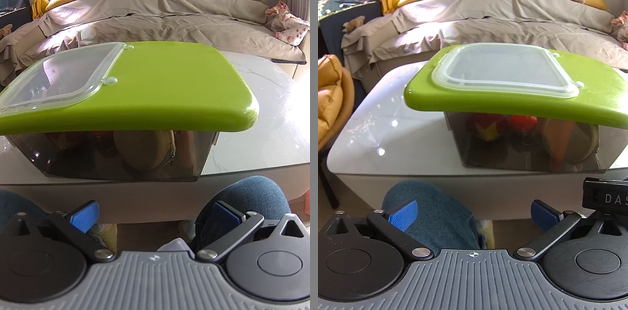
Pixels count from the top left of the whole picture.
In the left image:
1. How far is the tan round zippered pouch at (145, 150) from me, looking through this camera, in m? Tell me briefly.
0.236 metres from the camera.
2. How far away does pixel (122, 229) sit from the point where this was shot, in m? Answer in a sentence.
That's 0.582 metres.
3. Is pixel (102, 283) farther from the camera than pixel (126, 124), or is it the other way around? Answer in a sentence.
The farther one is pixel (126, 124).
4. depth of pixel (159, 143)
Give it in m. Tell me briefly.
0.223 metres or so.
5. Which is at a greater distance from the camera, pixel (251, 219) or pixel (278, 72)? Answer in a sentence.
Pixel (278, 72), it's more distant.
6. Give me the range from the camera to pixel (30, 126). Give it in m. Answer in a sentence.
It's about 0.145 metres away.
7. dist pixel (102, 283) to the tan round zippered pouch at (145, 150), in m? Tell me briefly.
Looks like 0.200 metres.
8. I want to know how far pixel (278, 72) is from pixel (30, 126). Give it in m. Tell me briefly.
Roughly 0.794 metres.
